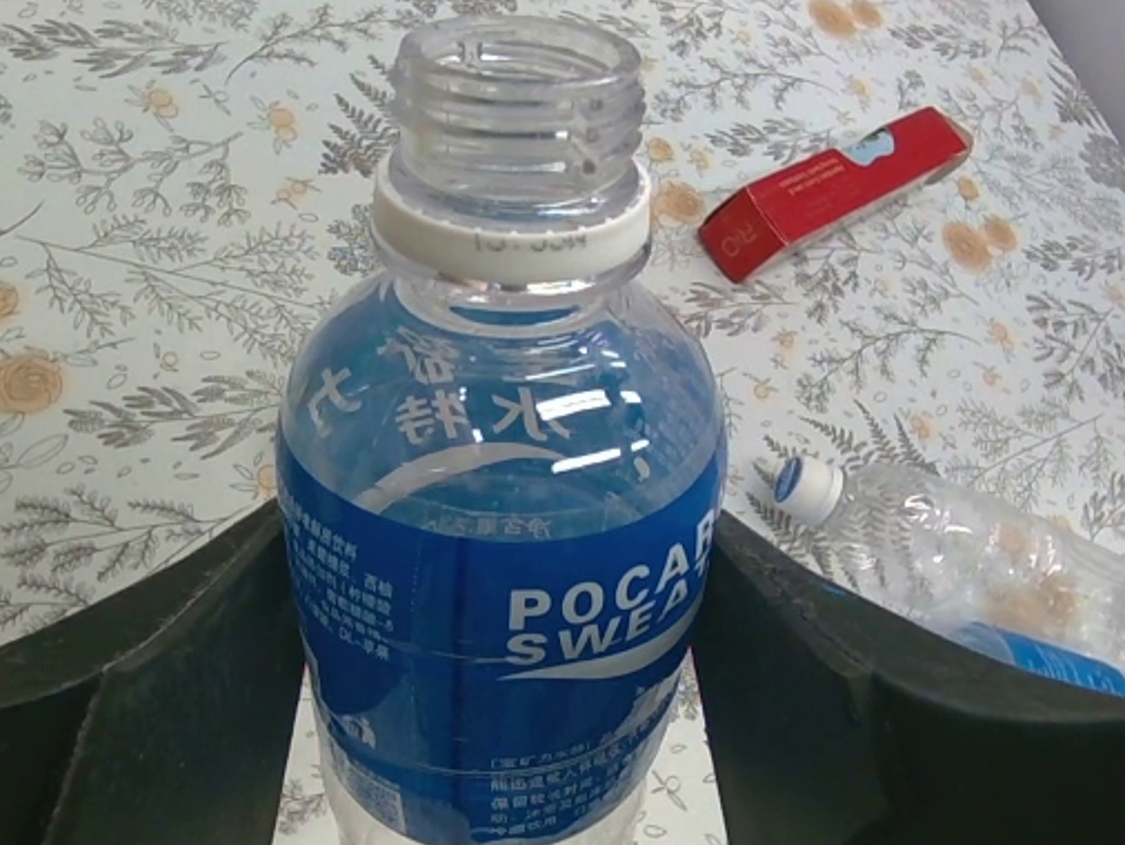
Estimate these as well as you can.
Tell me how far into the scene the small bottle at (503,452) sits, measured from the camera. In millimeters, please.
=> ~95 millimeters
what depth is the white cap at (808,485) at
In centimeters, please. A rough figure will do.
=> ~42 centimeters
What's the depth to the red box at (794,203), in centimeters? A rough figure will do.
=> ~47 centimeters
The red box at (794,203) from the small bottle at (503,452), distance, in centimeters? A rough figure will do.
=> ~43 centimeters
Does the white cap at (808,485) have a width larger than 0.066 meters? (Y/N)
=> N
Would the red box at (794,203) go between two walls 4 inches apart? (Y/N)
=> Y
